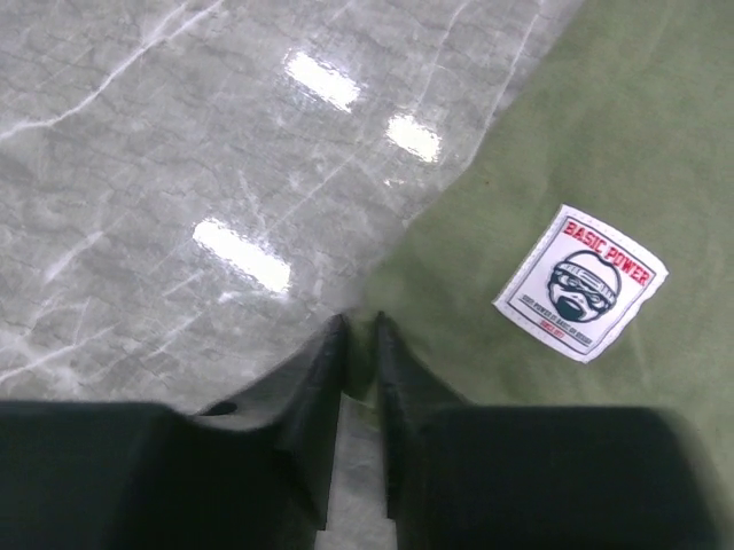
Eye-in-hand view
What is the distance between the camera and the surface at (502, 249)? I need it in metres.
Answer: 0.145
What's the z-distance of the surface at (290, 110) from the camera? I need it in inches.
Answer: 5.7
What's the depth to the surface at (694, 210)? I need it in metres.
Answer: 0.144
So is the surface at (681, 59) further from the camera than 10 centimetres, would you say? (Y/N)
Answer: Y
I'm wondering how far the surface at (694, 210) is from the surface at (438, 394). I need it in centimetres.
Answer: 11.7
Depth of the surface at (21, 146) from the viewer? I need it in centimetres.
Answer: 14.9
